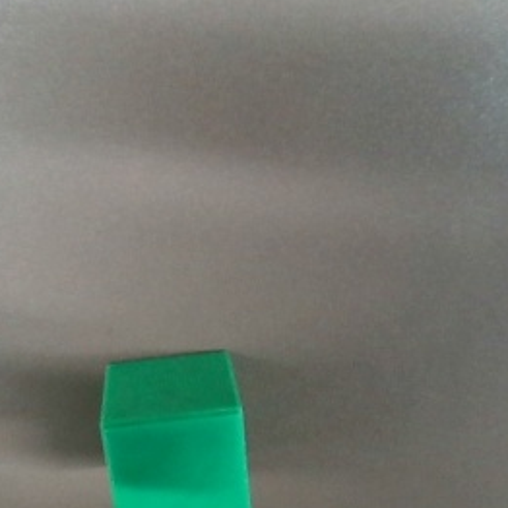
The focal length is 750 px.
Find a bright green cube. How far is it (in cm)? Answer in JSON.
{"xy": [171, 415], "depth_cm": 17.7}
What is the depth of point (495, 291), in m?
0.208
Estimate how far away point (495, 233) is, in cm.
20.2
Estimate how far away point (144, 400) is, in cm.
18.4
